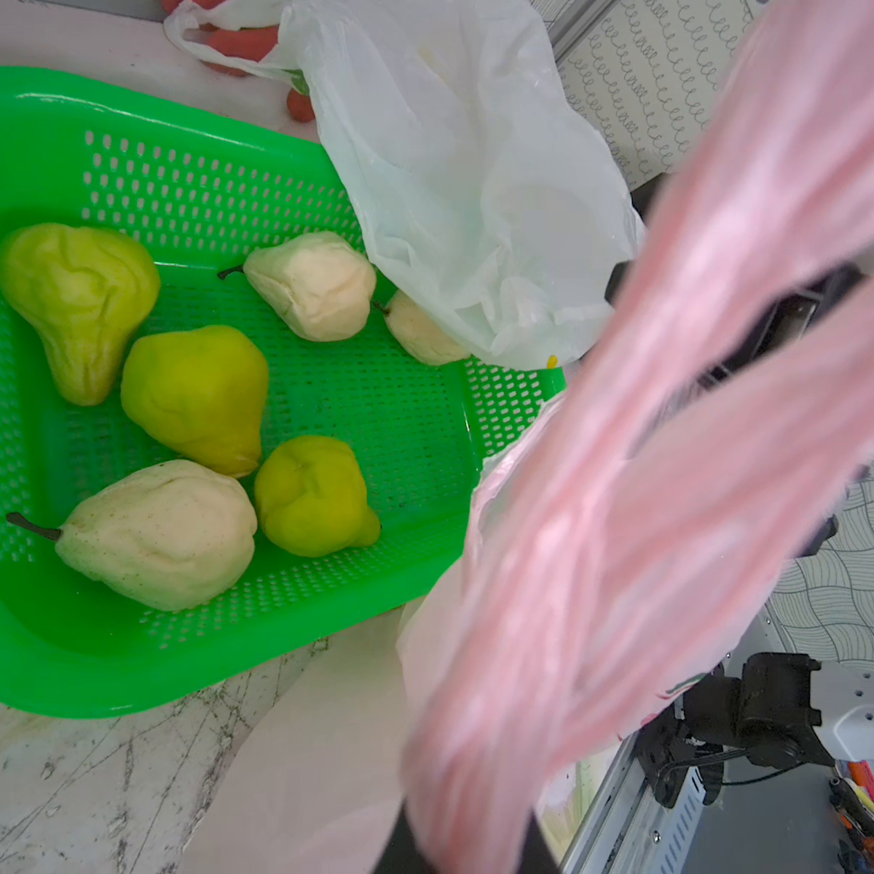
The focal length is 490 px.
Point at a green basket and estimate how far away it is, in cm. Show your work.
Location: (12, 147)
Edge pixels: (206, 113), (250, 667)
Span in the image = sqrt((250 - 206)^2 + (667 - 113)^2) = 556 px
Actual span ≈ 26.6 cm
Distance = focal length * actual span / span in the image = 490 * 26.6 / 556 = 23.4 cm
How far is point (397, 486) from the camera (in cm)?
39.3
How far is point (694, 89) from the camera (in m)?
0.626
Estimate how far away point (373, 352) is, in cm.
41.1
